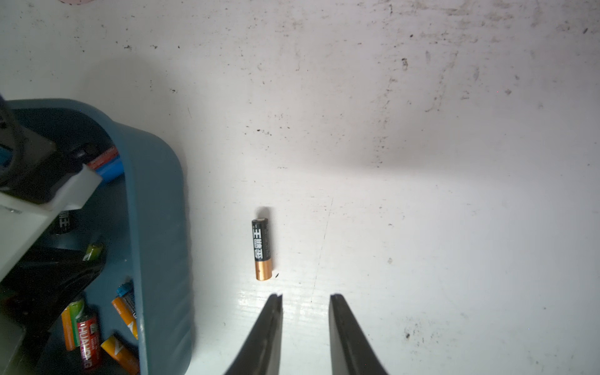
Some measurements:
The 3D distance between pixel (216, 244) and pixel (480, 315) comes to 23.3 cm.
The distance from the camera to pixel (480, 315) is 17.4 cm.
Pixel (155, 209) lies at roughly 14.7 cm from the camera.
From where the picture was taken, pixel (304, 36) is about 17.4 cm away.
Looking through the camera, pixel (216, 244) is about 19.4 cm away.
